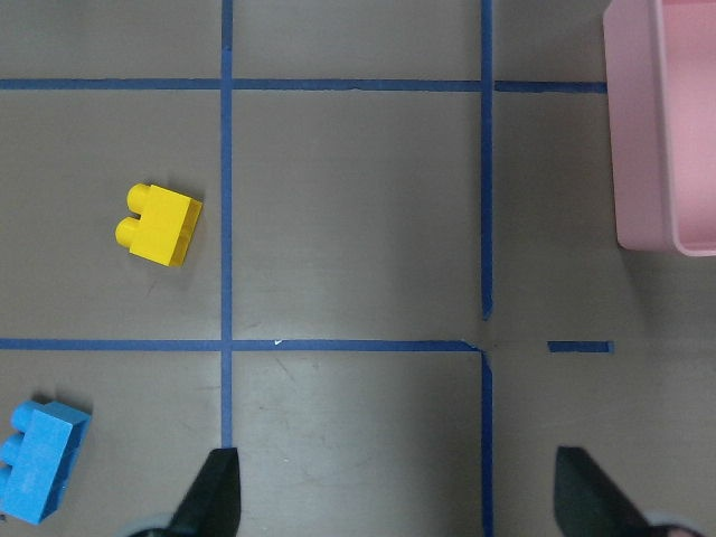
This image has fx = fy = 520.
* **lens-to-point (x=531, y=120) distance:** 47.8cm.
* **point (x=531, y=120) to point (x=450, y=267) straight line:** 15.6cm.
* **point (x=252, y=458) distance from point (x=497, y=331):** 25.4cm.
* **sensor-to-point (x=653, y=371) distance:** 47.7cm.
